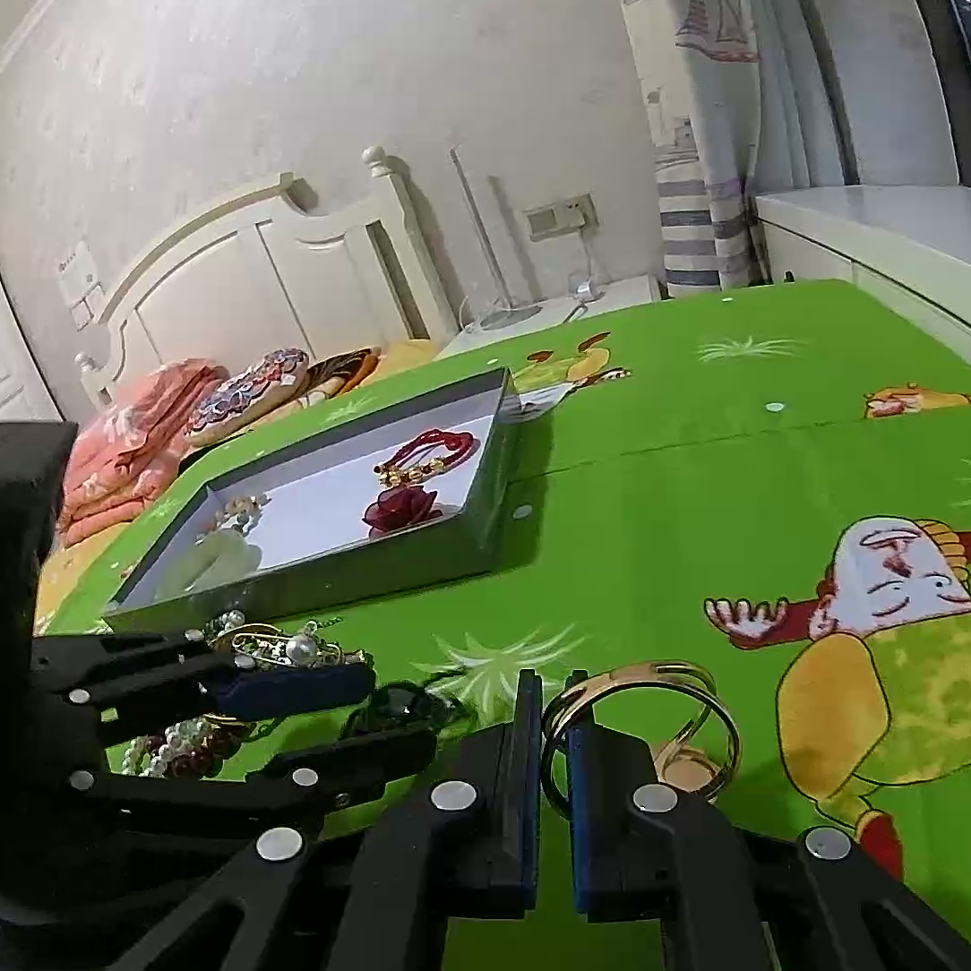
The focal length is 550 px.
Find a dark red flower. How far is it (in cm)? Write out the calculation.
Pixel: (403, 506)
Opposite edges: (363, 520), (435, 496)
Span in the image = sqrt((435 - 363)^2 + (520 - 496)^2) = 76 px
Actual span ≈ 3.9 cm
Distance from the camera = focal length * actual span / span in the image = 550 * 3.9 / 76 = 28.2 cm
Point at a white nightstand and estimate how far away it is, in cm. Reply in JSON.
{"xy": [632, 291], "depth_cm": 115.4}
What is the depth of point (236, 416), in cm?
110.0
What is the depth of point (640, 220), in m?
1.175
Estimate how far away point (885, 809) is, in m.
0.112
